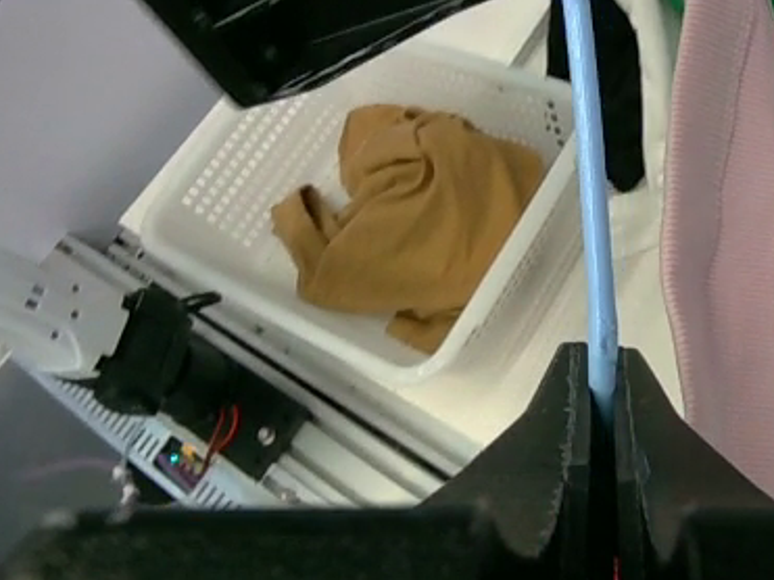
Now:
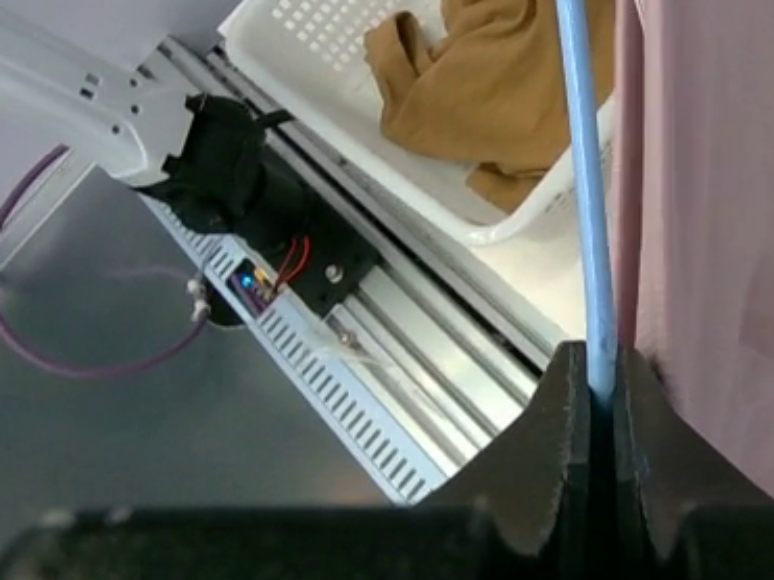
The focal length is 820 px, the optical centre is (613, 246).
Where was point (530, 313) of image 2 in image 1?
[459, 441]
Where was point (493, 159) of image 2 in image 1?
[408, 306]
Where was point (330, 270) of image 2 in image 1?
[262, 433]
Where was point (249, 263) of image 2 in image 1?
[175, 441]
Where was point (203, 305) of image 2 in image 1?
[132, 489]
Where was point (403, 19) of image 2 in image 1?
[306, 192]
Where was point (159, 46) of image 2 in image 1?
[58, 245]
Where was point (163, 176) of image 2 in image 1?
[94, 374]
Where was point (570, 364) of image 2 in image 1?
on the gripper
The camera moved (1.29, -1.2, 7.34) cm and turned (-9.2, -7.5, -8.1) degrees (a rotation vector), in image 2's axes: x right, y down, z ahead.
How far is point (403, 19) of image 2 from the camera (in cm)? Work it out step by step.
In image 1: (306, 192)
Lens distortion: small
With the camera's turn undone = (306, 192) rotated by (9.2, 7.5, 8.1) degrees = (436, 27)
Parallax in x = 436 - 403 = 33 px
Pixels from centre = 436 - 613 = -177 px
Depth = (focal length × move right - pixels from centre × move ahead) / parallax = (820 × 1.29 - (-177) × 7.34) / 33 = (1057.8 - (-1299.18)) / 33 = 2356.98 / 33 = 71.4 cm
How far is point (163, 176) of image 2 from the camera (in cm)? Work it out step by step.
In image 1: (94, 374)
Lens distortion: small
With the camera's turn undone = (94, 374) rotated by (9.2, 7.5, 8.1) degrees = (233, 176)
Parallax in x = 233 - 163 = 70 px
Pixels from centre = 233 - 613 = -380 px
Depth = (focal length × move right - pixels from centre × move ahead) / parallax = (820 × 1.29 - (-380) × 7.34) / 70 = (1057.8 - (-2789.2)) / 70 = 3847 / 70 = 55.0 cm
